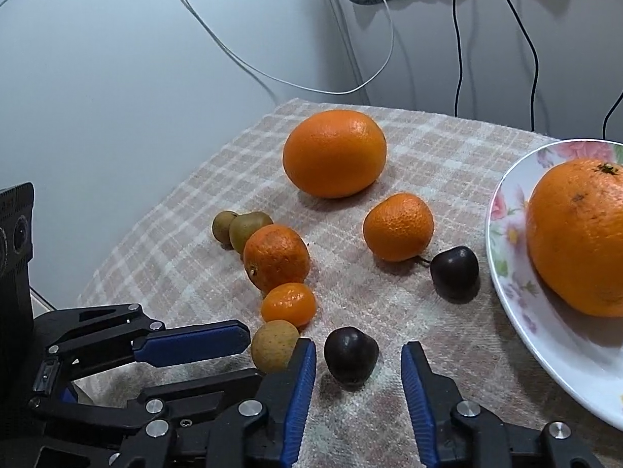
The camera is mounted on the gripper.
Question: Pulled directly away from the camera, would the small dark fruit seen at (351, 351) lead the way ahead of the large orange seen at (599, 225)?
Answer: yes

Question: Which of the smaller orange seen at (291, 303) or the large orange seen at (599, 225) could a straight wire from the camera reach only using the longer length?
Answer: the smaller orange

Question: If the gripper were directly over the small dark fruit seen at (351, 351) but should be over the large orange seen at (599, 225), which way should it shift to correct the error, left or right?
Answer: right

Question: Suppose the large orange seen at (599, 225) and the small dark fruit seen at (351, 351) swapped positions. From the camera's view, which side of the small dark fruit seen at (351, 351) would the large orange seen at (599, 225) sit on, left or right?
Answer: left

